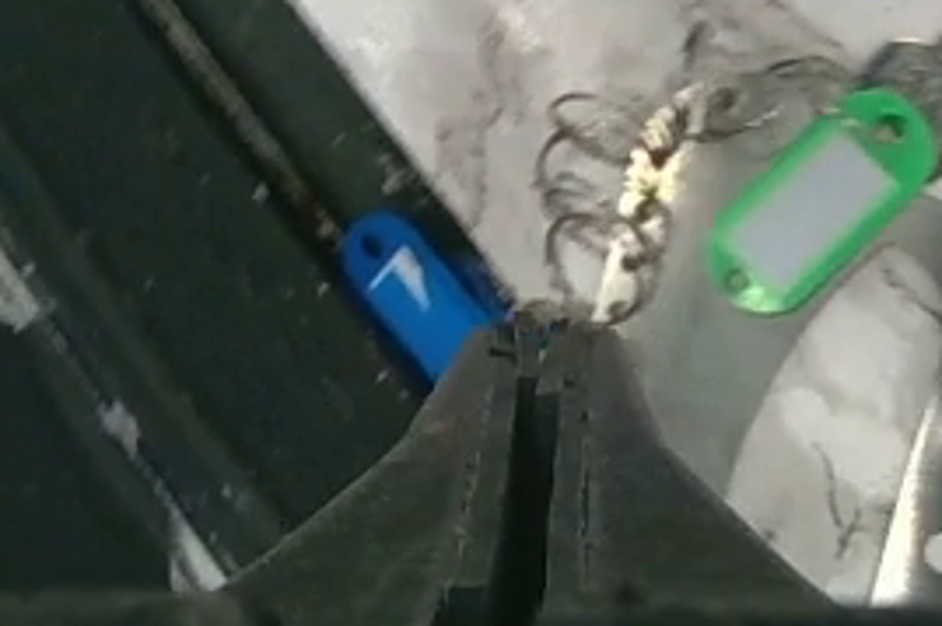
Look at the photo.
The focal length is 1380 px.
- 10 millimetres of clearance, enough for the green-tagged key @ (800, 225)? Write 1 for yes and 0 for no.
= 0
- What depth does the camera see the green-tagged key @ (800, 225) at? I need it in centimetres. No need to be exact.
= 25
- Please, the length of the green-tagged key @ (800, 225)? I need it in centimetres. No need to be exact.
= 5
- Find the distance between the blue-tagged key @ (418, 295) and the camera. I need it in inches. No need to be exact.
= 11
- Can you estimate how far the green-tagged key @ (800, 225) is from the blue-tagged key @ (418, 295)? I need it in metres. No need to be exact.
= 0.08
